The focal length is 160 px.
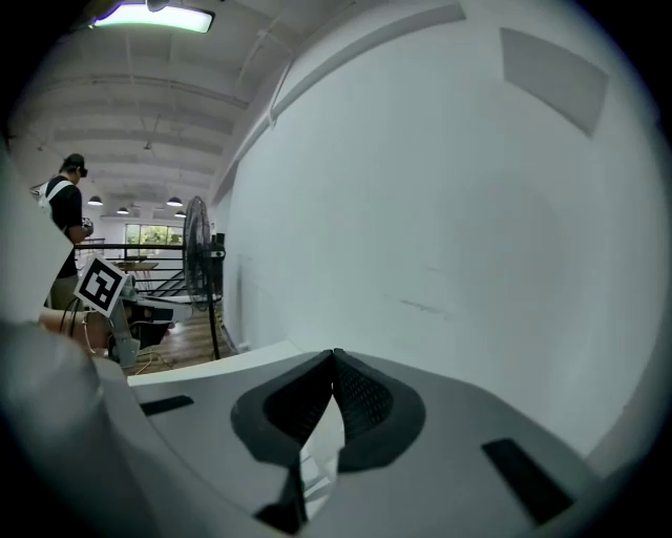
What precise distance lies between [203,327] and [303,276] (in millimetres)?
2167

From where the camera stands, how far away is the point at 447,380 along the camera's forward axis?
0.777ft

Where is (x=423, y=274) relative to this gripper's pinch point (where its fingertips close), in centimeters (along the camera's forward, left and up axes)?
(18.9, -18.4, 4.7)

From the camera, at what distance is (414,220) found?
0.31 metres

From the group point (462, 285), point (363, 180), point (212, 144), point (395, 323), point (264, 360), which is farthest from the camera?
point (212, 144)

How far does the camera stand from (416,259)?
0.31 metres

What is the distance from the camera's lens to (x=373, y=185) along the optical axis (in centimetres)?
37.2

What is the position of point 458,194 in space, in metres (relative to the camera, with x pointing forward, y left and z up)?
(0.243, -0.236, 0.148)

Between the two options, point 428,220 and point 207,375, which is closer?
point 428,220

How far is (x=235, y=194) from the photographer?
138.9cm

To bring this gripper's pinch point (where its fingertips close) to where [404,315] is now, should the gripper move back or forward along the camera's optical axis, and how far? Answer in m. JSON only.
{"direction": "forward", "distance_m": 0.213}

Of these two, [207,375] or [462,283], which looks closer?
[462,283]

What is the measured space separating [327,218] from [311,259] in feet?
0.48

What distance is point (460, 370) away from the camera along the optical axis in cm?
23.3

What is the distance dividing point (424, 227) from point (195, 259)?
47.84 inches

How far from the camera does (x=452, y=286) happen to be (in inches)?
10.16

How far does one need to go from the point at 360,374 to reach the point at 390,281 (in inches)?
11.45

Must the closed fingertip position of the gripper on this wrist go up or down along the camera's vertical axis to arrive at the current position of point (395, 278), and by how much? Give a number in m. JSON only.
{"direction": "up", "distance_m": 0.038}

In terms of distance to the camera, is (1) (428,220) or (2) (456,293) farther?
(1) (428,220)

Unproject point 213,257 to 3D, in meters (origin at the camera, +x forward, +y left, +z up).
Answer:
(0.897, 0.803, 0.093)

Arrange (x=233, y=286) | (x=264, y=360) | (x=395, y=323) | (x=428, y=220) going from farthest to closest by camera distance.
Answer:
(x=233, y=286)
(x=264, y=360)
(x=395, y=323)
(x=428, y=220)

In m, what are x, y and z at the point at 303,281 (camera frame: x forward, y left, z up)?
(0.559, 0.113, -0.033)

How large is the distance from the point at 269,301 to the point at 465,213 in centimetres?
81.2

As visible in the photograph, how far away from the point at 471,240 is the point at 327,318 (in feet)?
1.37

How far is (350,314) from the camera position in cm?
41.9

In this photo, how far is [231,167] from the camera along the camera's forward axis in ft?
5.30

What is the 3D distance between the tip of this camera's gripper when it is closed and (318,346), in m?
0.45
